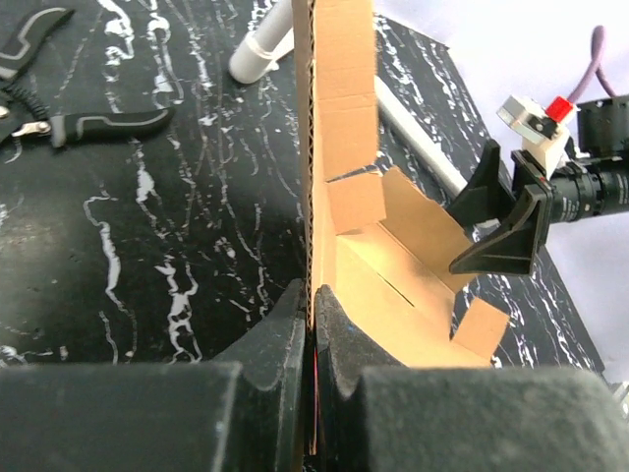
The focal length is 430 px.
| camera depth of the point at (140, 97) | 358 millimetres. |
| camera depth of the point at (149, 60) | 380 millimetres. |
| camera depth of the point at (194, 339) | 299 millimetres. |
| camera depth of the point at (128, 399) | 32 millimetres. |
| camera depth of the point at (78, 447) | 30 millimetres. |
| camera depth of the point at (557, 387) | 32 millimetres. |
